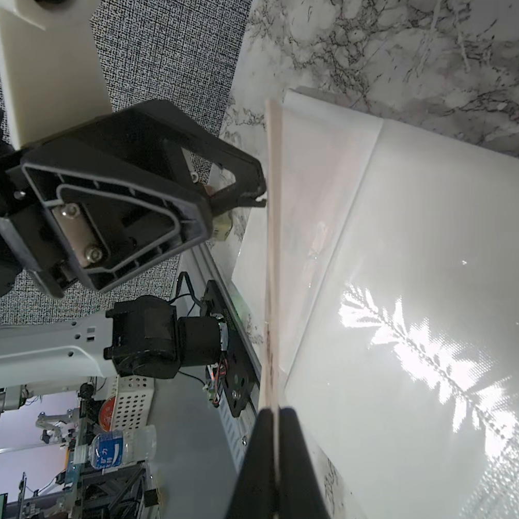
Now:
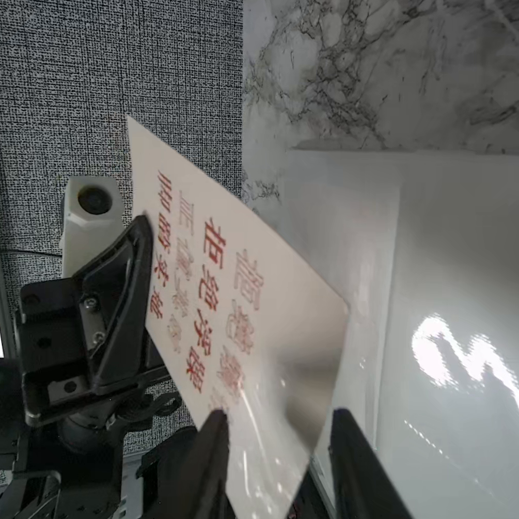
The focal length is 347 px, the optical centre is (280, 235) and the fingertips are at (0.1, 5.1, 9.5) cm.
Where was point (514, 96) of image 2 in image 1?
[455, 103]
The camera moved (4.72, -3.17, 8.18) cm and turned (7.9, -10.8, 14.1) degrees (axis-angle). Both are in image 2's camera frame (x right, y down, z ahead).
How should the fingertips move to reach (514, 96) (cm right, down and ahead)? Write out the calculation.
In image 1: (455, 103)
Lens distortion: small, but non-square pixels can throw off triangulation
Estimated depth ≈ 14.0 cm
Right of the camera ≈ 9.5 cm
Down from the camera ≈ -5.2 cm
Offset = (right, down, depth) - fingertips = (9.5, -5.2, 14.0) - (0.1, 5.1, 9.5) = (9.4, -10.3, 4.5) cm
Between the fingers? no
